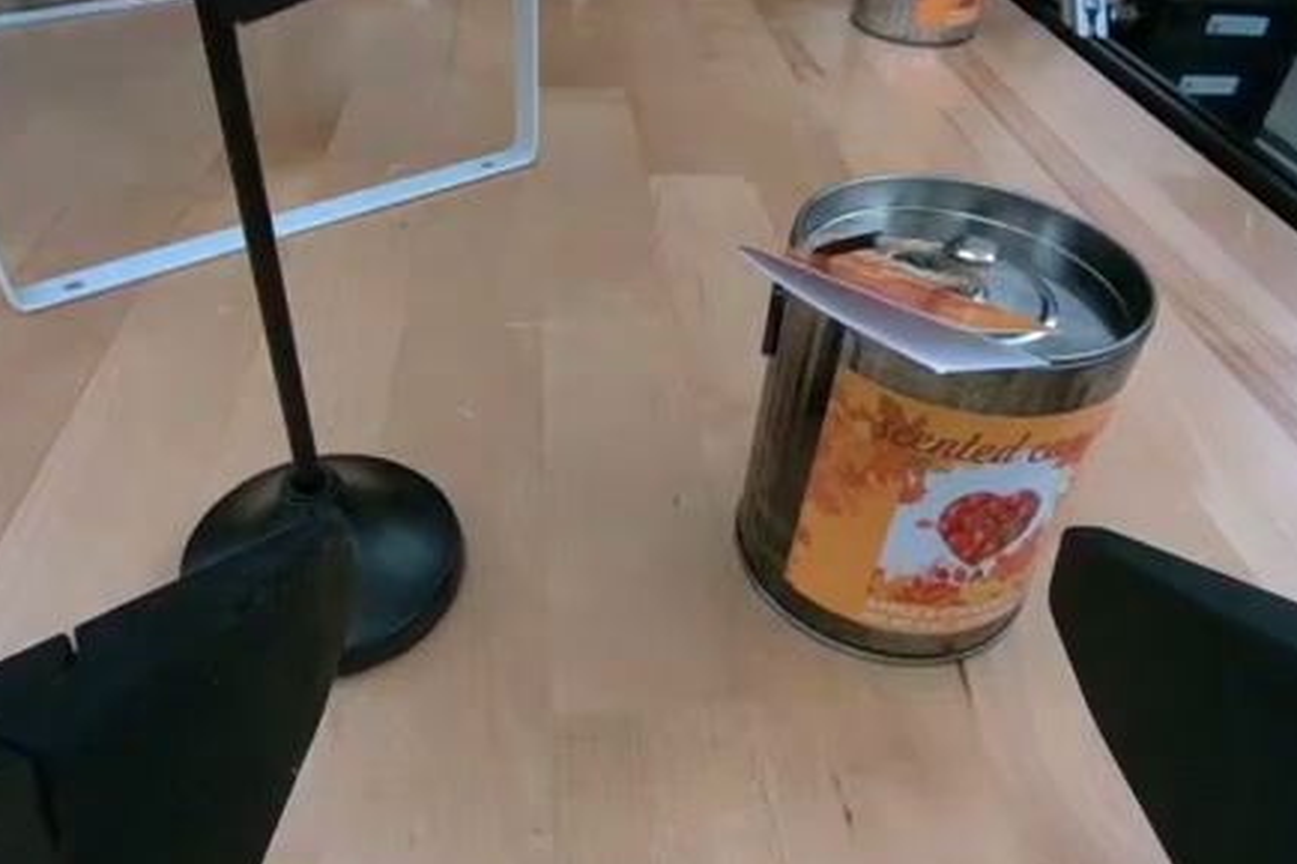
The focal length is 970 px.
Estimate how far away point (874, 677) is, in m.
0.228
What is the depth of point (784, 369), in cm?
21.4
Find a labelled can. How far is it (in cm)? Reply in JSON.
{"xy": [915, 461], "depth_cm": 19.3}
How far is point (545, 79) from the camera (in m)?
0.514
